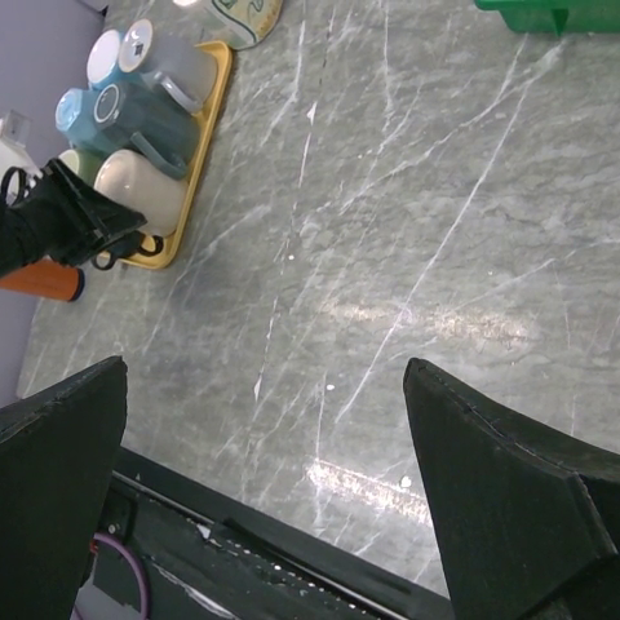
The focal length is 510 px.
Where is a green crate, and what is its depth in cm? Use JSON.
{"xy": [571, 18], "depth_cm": 38.1}
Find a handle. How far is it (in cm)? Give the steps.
Pixel: (175, 168)
Edge pixels: (131, 140), (185, 173)
Size in the image = √((185 − 131)² + (173 − 140)²) = 63 px
Physical size ≈ 7.2 cm
Distance = focal length × physical size ÷ size in the image = 510 × 7.2 ÷ 63 = 58.3 cm
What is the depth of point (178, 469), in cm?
57.1
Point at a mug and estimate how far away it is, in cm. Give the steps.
Pixel: (168, 63)
Edge pixels: (124, 38), (210, 90)
Size in the image = √((210 − 124)² + (90 − 38)²) = 100 px
Physical size ≈ 12.0 cm
Distance = focal length × physical size ÷ size in the image = 510 × 12.0 ÷ 100 = 61.2 cm
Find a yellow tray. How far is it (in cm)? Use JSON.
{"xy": [206, 119], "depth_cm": 64.5}
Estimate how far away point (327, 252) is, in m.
0.503
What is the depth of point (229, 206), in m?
0.601
